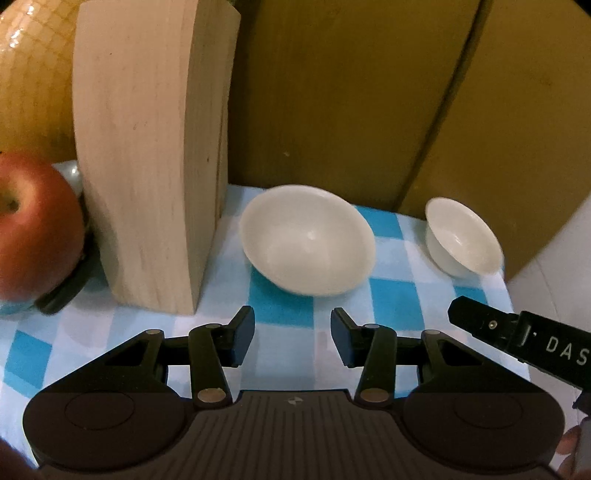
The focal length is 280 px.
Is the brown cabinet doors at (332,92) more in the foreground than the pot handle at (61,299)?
No

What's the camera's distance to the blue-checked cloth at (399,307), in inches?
10.0 in

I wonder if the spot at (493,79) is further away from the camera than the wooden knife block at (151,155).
Yes

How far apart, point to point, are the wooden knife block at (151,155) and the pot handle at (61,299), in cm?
10.2 cm

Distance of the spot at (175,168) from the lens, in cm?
12.9 cm

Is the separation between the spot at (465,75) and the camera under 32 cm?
Yes

